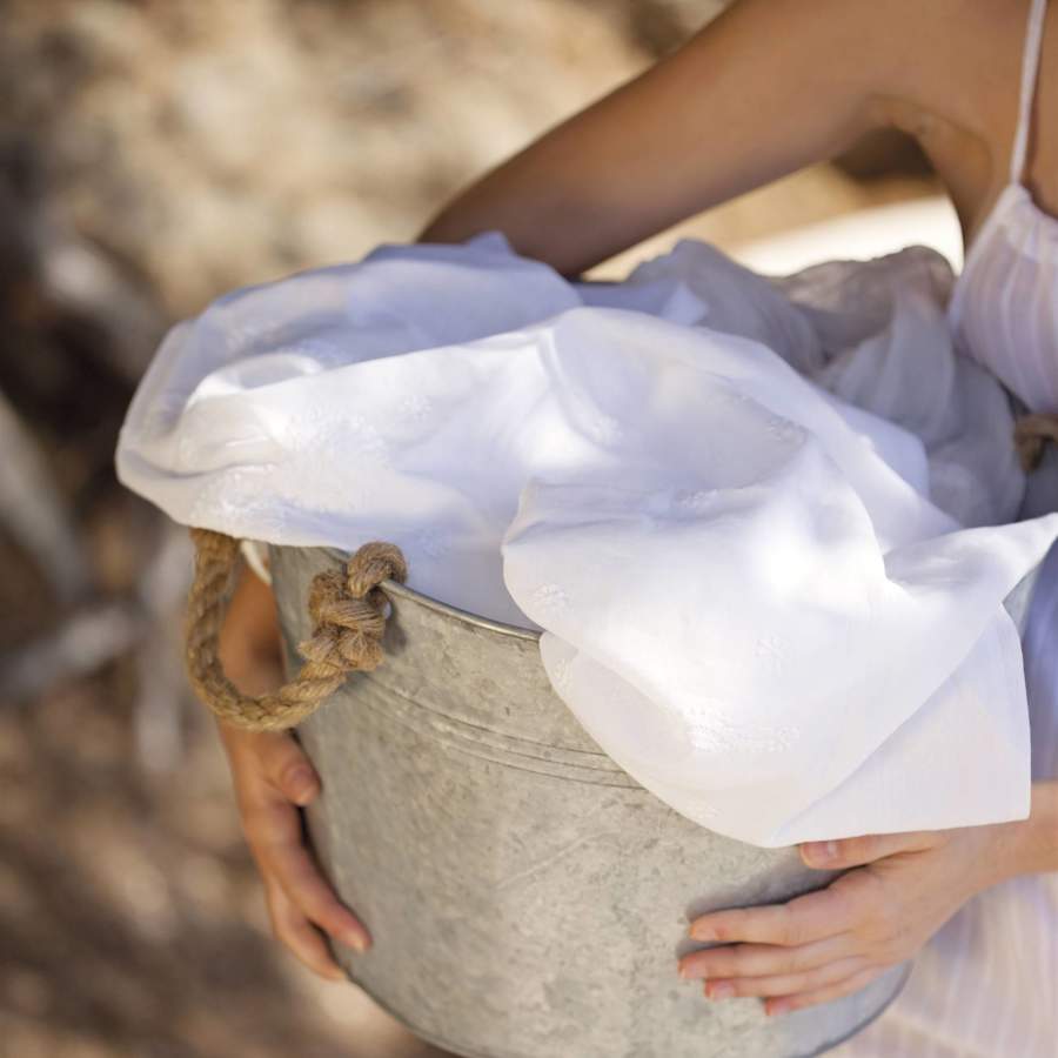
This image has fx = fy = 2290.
Quick check: width of the braided rope at (321,651)? (Unit: inches)
About 4 inches
